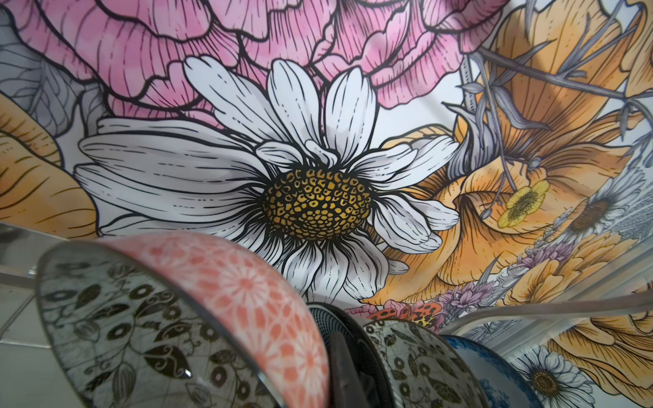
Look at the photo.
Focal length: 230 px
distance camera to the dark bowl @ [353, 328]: 12.1 centimeters
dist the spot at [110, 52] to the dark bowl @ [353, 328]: 19.7 centimeters
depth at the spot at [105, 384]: 10.2 centimeters
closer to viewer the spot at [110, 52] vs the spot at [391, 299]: the spot at [110, 52]
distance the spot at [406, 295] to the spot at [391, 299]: 2.4 centimeters
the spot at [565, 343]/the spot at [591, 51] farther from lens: the spot at [565, 343]
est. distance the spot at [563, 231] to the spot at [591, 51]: 24.1 centimeters
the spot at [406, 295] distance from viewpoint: 33.9 centimeters
